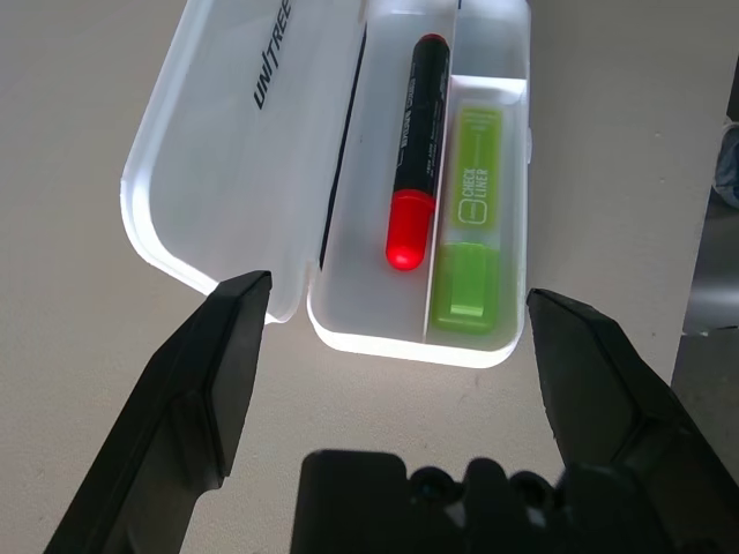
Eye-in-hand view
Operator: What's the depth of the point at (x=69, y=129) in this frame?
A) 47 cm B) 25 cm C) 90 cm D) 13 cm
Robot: B) 25 cm
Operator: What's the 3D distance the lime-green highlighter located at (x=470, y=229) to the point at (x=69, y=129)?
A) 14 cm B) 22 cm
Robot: B) 22 cm
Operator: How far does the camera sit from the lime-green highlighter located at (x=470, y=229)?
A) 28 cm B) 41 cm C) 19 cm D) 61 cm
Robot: C) 19 cm
